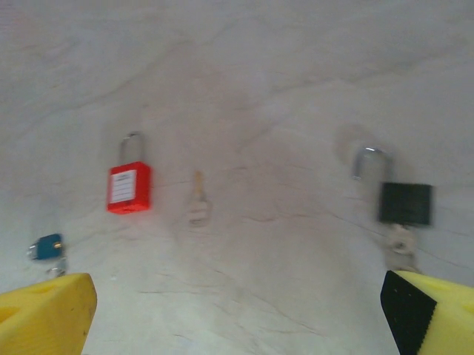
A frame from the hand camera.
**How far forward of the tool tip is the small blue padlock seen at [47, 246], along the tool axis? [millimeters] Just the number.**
173

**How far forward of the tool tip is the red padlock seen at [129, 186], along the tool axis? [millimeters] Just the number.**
177

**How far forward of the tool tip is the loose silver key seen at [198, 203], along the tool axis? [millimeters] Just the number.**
161

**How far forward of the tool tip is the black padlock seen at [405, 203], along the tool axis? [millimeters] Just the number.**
101

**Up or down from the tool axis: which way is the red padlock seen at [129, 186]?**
down

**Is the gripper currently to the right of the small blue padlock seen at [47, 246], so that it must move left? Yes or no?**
yes

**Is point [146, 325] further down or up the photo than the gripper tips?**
down

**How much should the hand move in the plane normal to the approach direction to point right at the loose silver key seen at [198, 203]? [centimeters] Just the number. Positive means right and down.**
(-3.5, 6.6)

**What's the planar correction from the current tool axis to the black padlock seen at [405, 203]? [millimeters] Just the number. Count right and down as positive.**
(115, 29)

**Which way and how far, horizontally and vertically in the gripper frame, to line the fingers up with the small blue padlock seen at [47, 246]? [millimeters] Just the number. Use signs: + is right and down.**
(-199, 127)

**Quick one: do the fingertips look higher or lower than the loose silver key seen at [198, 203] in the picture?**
lower

